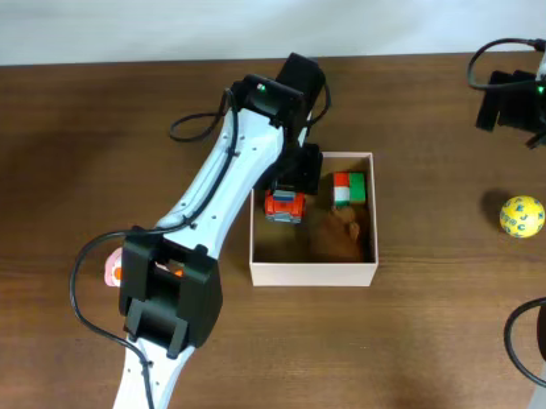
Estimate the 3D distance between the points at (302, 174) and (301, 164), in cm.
1.5
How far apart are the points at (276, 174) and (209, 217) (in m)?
0.24
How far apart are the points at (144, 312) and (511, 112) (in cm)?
45.6
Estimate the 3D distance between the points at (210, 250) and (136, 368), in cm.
16.1
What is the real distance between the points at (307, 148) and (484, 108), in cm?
24.4
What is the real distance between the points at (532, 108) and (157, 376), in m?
0.50
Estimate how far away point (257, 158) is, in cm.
62.9
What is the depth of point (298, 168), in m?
0.82
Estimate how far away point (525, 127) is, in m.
0.68
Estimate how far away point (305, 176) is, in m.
0.83
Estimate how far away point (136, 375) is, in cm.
62.9
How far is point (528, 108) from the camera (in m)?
0.68
